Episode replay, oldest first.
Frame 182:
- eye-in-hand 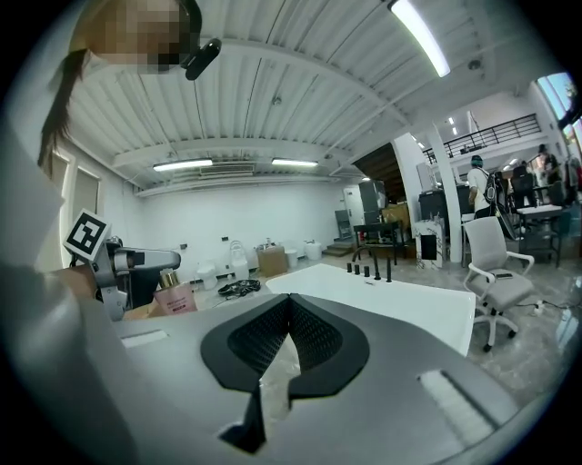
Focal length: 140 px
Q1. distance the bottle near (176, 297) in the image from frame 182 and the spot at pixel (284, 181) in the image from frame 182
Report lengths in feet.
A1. Approximately 13.3 feet

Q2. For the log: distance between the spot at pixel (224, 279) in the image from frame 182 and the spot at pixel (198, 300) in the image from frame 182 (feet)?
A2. Approximately 3.8 feet

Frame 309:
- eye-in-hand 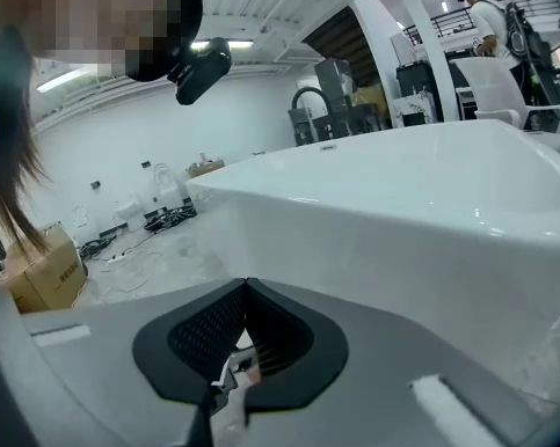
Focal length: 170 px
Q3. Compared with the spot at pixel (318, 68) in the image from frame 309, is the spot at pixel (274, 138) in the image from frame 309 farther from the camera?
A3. Yep

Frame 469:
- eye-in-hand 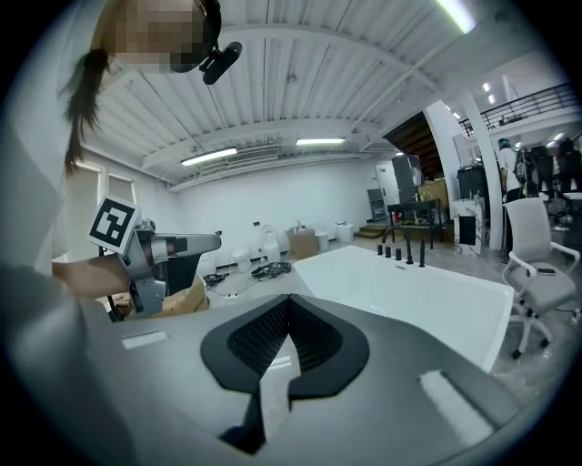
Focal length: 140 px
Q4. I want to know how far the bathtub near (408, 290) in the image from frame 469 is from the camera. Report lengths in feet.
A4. Approximately 2.2 feet

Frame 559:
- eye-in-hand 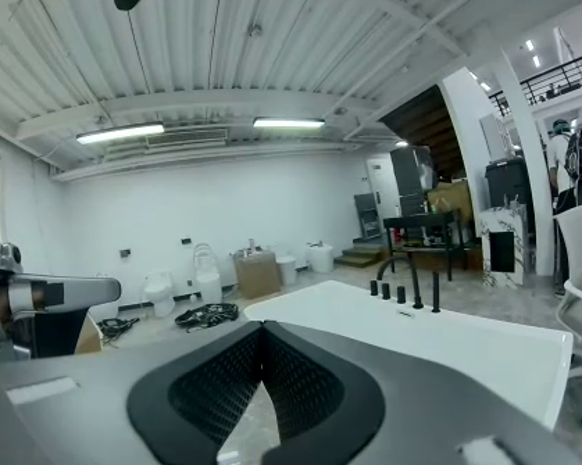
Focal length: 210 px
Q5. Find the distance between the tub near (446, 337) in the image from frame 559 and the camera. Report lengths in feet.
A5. Approximately 2.4 feet

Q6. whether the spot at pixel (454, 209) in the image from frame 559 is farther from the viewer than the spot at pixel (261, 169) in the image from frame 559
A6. Nope

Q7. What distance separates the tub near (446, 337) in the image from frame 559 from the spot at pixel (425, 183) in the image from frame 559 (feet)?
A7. Approximately 10.3 feet

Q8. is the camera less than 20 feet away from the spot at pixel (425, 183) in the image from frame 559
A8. Yep

